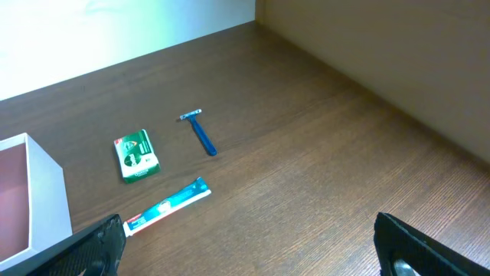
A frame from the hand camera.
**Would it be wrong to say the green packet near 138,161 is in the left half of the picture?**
No

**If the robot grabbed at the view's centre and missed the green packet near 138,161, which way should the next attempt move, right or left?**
Left

